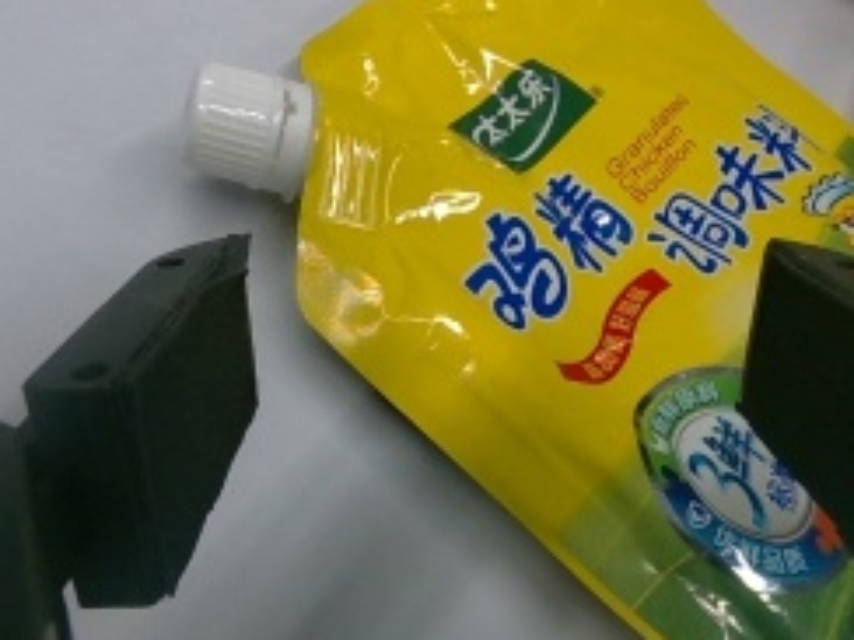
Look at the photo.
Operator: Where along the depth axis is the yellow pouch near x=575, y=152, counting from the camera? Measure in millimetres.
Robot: About 166 millimetres.
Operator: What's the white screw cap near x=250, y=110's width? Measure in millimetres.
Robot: About 20 millimetres.
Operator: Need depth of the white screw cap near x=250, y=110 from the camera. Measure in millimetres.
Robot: About 130 millimetres.
